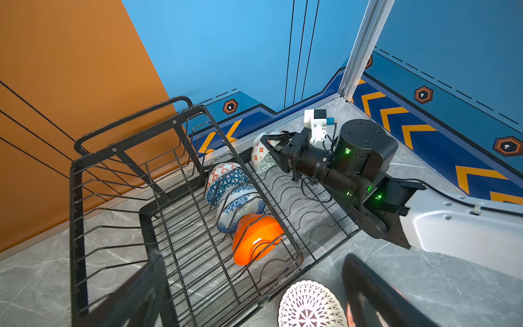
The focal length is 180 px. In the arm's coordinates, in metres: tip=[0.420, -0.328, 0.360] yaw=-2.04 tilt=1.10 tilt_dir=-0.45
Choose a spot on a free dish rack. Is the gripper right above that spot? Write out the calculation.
Free dish rack: pixel (153, 262)
Spot straight below the gripper: (259, 295)
Gap right in the picture: about -0.045 m
Gap up in the picture: about 0.000 m
Picture right, in the arm's axes = (cos(yaw), sin(yaw)) = (cos(-2.04), sin(-2.04)) = (-0.452, -0.892)
Picture up, in the arm's axes = (-sin(yaw), cos(yaw)) = (0.892, -0.452)
Move = gap right * picture right + gap up * picture up = -0.045 * (-0.452, -0.892) + 0.000 * (0.892, -0.452) = (0.020, 0.040) m
Target = tip + move = (0.420, -0.328) + (0.020, 0.040) = (0.440, -0.288) m
Length of the move = sqrt(0.020^2 + 0.040^2) = 0.045 m
Lined up (within 0.02 m)? 0.045 >= 0.02, so no
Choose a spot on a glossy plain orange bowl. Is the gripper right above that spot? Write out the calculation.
Glossy plain orange bowl: pixel (260, 229)
Spot straight below the gripper: (259, 295)
Gap right in the picture: about 0.004 m
Gap up in the picture: about 0.086 m
Picture right, in the arm's axes = (cos(yaw), sin(yaw)) = (cos(-2.04), sin(-2.04)) = (-0.452, -0.892)
Picture up, in the arm's axes = (-sin(yaw), cos(yaw)) = (0.892, -0.452)
Move = gap right * picture right + gap up * picture up = 0.004 * (-0.452, -0.892) + 0.086 * (0.892, -0.452) = (0.075, -0.042) m
Target = tip + move = (0.420, -0.328) + (0.075, -0.042) = (0.495, -0.370) m
Length of the move = sqrt(0.075^2 + (-0.042)^2) = 0.086 m
Lined up (within 0.02 m)? 0.086 >= 0.02, so no
